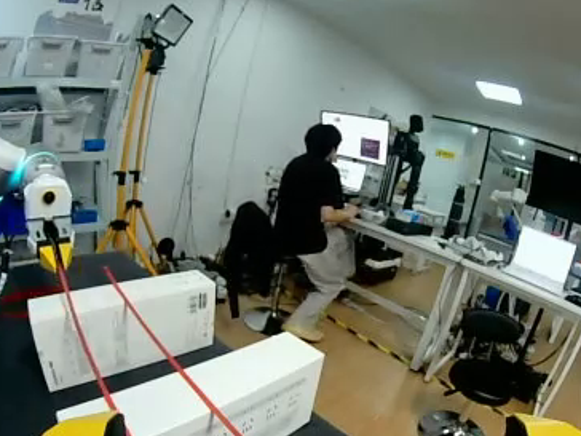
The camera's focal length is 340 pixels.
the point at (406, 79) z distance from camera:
484 centimetres
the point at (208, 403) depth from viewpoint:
24 centimetres
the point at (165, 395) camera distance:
25 centimetres
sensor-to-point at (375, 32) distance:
336 centimetres
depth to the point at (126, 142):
176 centimetres
